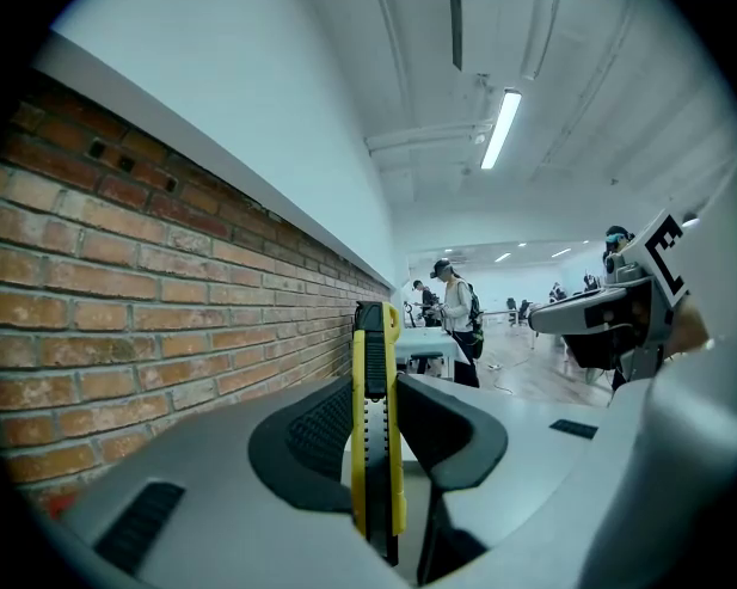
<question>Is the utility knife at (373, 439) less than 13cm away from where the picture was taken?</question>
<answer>yes</answer>
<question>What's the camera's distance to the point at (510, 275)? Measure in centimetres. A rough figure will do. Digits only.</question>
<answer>439</answer>
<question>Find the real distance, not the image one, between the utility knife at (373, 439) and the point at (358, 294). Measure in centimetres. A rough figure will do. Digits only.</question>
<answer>134</answer>
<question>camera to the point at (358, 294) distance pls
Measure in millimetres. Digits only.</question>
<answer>1416</answer>
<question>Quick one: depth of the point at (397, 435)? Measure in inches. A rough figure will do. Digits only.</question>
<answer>3</answer>
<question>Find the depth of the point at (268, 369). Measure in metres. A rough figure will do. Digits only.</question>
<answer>0.51</answer>
